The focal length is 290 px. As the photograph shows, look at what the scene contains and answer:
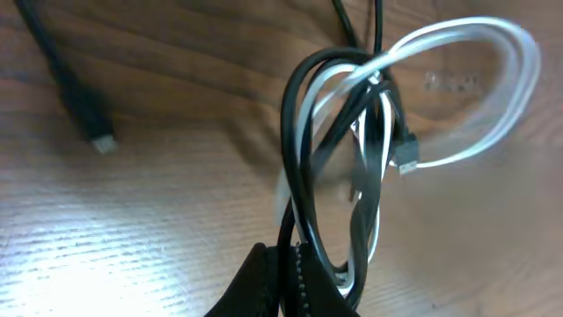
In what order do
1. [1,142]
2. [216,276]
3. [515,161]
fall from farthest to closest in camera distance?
[515,161], [216,276], [1,142]

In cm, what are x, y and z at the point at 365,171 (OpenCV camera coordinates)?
(5.6, 0.8, 19.8)

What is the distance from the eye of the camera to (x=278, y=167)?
0.17 metres

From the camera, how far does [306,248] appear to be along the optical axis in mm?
87

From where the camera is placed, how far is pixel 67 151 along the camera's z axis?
0.12 m

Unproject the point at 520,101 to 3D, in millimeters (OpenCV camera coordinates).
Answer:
(255, -62, 304)

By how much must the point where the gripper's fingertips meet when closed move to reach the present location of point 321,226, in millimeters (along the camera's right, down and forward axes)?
(26, 11, 93)

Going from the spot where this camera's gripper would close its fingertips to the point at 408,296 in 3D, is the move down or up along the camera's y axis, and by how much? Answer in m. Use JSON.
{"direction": "down", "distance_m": 0.087}

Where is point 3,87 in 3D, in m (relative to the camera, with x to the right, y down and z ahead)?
(-0.102, -0.026, 0.103)

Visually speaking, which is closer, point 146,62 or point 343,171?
point 146,62

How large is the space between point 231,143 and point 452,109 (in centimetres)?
19.9

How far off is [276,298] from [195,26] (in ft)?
0.40

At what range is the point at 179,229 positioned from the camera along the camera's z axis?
5.59 inches

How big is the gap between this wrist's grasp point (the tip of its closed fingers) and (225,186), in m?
0.07

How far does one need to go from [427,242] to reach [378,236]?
6.6cm

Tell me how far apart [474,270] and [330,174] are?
0.783ft

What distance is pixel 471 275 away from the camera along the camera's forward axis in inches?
11.88

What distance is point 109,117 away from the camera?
121 mm

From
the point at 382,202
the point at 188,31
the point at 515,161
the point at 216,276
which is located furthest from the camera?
the point at 515,161

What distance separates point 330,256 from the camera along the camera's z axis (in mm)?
196

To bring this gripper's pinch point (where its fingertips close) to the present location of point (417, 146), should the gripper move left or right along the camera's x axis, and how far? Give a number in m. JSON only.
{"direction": "right", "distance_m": 0.098}

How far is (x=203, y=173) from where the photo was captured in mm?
144

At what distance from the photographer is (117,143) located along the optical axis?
12.3cm

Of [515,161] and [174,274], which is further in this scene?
[515,161]

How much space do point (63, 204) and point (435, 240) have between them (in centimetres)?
27.6

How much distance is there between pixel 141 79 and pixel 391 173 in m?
0.18

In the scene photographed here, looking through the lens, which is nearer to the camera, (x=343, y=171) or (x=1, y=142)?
(x=1, y=142)
